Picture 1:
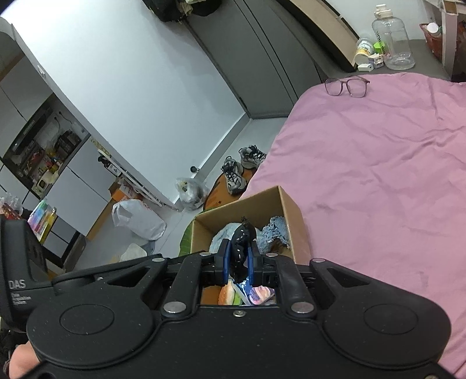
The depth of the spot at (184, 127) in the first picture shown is one hundred thirty-two centimetres.
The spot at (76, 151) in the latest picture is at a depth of one hundred seventy-six centimetres.
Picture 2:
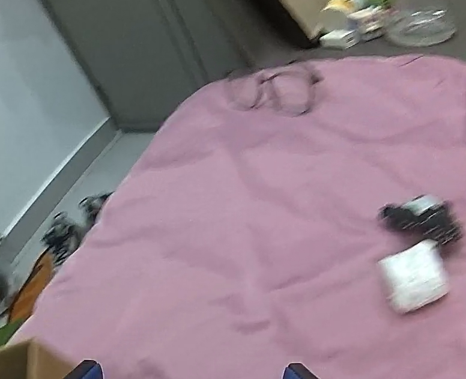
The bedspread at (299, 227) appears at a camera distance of thirty-nine centimetres.
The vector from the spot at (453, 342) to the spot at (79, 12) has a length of one hundred forty-five centimetres.
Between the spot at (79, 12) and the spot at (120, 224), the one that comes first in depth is the spot at (120, 224).
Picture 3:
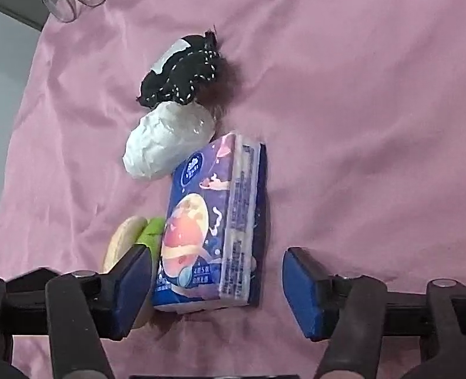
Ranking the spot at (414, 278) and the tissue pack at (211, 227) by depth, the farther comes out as the tissue pack at (211, 227).
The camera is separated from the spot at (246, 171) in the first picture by one hundred twenty-nine centimetres.
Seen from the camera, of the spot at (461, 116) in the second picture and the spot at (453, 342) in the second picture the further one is the spot at (461, 116) in the second picture.
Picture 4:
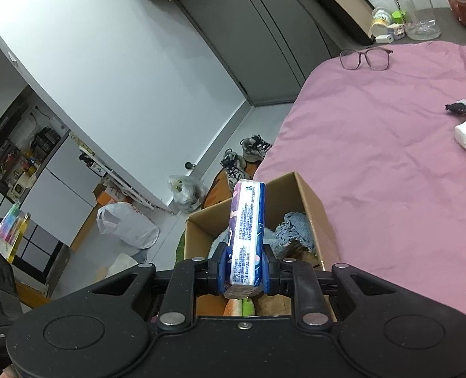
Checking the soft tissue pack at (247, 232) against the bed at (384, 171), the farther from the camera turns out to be the bed.
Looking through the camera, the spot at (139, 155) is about one hundred twenty centimetres away.
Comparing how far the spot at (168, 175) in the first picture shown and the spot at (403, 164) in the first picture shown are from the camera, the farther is the spot at (168, 175) in the first picture shown.
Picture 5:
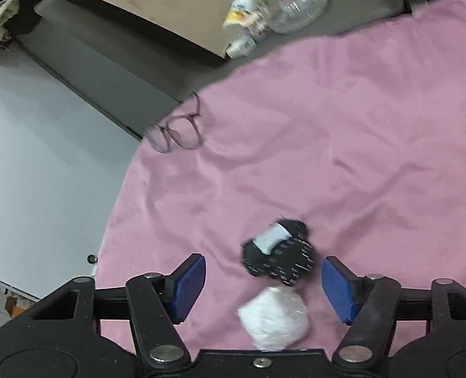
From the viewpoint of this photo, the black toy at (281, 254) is twenty-two centimetres away.
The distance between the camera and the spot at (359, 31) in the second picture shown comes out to sixty-eight centimetres.
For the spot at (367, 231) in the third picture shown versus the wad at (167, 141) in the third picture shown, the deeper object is the wad at (167, 141) in the third picture shown.
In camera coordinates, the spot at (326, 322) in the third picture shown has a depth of ten centimetres.
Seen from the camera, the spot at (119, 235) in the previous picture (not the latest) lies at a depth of one hundred nineteen centimetres.
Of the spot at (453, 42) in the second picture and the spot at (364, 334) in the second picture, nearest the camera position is the spot at (364, 334) in the second picture.
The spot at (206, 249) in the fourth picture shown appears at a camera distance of thirty-one centimetres.
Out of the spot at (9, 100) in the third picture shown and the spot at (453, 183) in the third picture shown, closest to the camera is the spot at (453, 183) in the third picture shown.
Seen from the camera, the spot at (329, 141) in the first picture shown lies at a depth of forty-two centimetres.
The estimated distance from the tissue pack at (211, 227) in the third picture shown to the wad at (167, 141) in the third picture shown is five centimetres.
